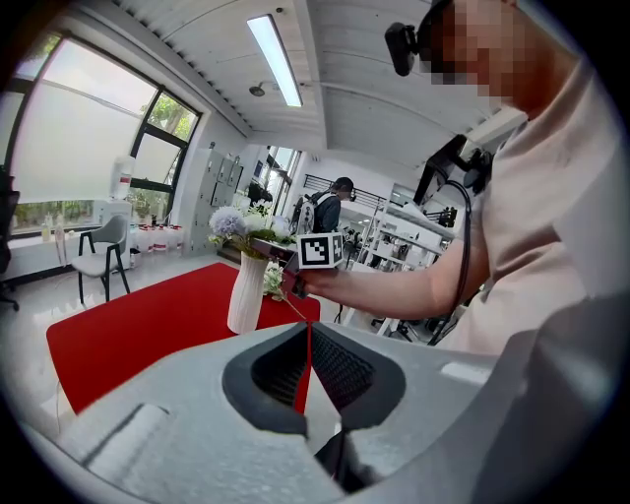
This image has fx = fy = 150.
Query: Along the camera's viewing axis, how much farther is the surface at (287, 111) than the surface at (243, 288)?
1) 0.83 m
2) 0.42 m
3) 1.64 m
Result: 3
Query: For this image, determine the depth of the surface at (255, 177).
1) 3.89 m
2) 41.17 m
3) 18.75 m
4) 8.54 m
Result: 1
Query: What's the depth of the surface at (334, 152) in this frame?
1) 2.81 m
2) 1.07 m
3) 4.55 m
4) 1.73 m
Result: 1
